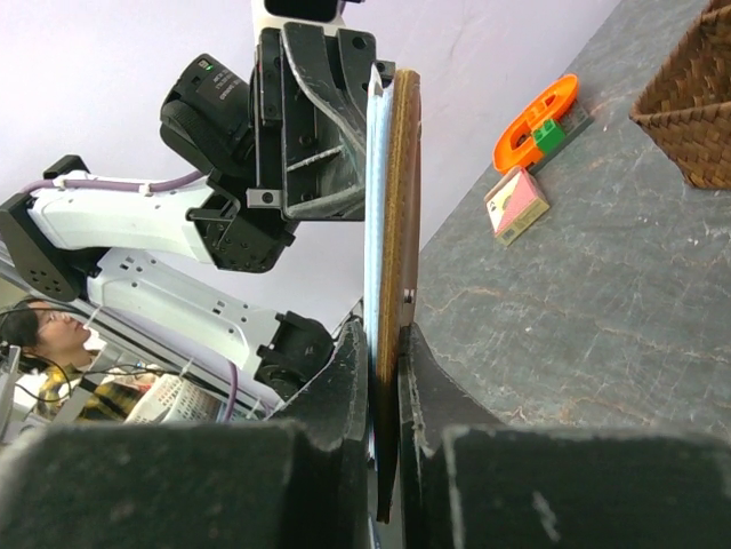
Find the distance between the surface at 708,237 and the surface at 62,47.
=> 0.821m
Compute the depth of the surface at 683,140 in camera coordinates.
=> 0.317m
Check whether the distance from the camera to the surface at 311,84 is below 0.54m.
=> yes
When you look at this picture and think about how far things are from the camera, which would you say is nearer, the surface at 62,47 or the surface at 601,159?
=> the surface at 601,159
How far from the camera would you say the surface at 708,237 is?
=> 0.323m
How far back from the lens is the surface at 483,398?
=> 0.429m
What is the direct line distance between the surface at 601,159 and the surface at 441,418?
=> 0.496m
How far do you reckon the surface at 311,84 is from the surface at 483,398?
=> 0.305m
